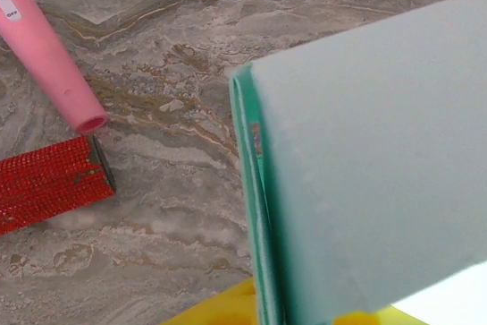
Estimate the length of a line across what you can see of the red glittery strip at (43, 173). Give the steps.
True span ≈ 3.7 cm
Opposite edges: (35, 150), (57, 214)
Span in the image = √((57 - 35)² + (214 - 150)²) = 68 px
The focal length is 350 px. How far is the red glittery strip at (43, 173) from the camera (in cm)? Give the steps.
Depth = focal length × true span / span in the image = 350 × 3.7 / 68 = 19.0 cm
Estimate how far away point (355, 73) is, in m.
0.057
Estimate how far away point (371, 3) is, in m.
0.320
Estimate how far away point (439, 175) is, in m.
0.050
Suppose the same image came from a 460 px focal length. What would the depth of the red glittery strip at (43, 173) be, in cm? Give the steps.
Depth = focal length × true span / span in the image = 460 × 3.7 / 68 = 25.0 cm
